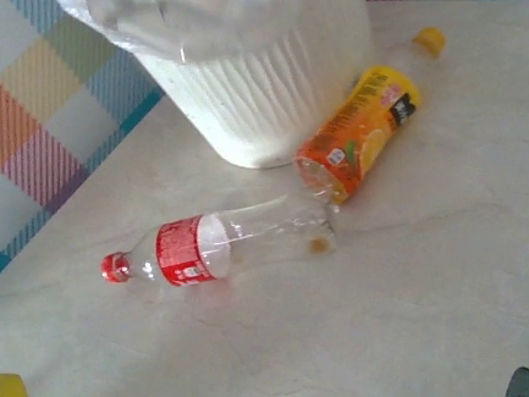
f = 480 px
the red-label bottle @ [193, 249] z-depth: 0.419 meters
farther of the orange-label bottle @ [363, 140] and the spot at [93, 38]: the spot at [93, 38]
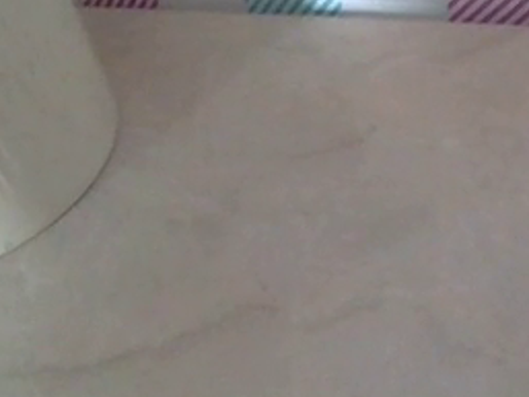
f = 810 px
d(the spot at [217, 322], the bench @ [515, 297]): 0.166 meters
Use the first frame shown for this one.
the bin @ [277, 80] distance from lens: 0.437 meters
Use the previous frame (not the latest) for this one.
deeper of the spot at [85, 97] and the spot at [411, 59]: the spot at [85, 97]
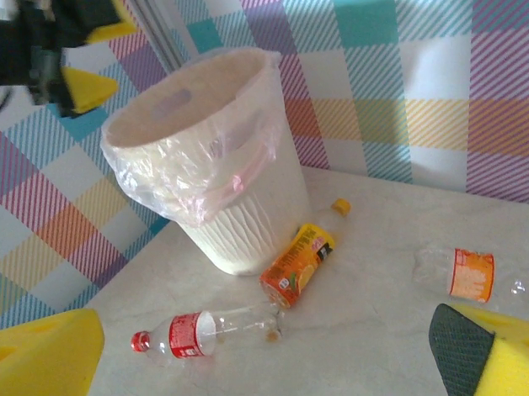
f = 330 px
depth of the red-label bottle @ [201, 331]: 0.462 meters
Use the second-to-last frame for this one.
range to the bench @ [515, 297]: 0.417 meters
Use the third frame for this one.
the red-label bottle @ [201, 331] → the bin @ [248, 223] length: 0.165 meters
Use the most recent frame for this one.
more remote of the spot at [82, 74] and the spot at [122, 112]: the spot at [122, 112]
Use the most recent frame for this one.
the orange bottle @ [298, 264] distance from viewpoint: 0.489 meters
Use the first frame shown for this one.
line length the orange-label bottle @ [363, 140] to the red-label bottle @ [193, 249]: 0.177 meters
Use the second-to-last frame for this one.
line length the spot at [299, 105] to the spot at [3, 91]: 0.196 meters
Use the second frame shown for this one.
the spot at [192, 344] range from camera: 0.458 meters
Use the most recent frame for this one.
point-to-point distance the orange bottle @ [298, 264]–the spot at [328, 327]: 0.096 meters
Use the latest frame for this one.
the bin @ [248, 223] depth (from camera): 0.486 meters
